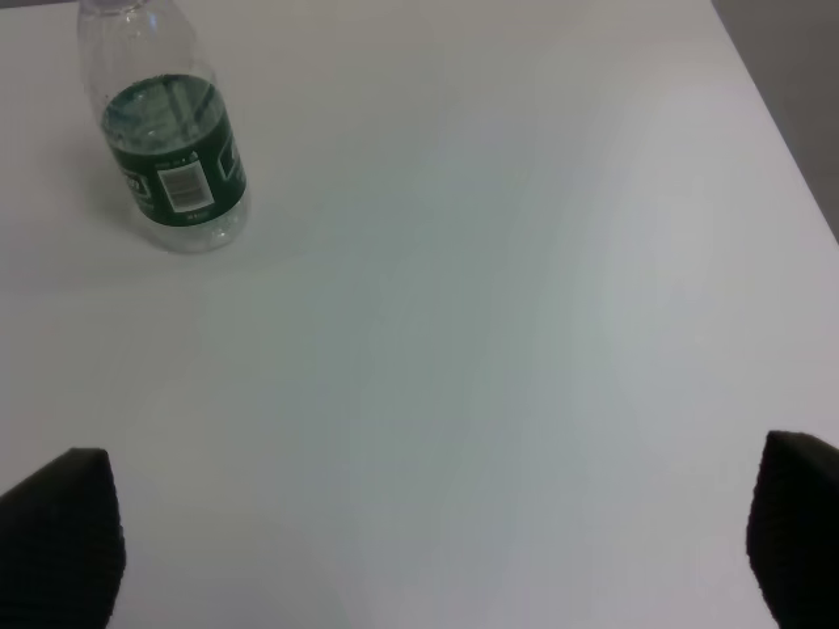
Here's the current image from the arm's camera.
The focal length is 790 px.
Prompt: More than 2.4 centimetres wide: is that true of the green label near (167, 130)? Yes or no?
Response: Yes

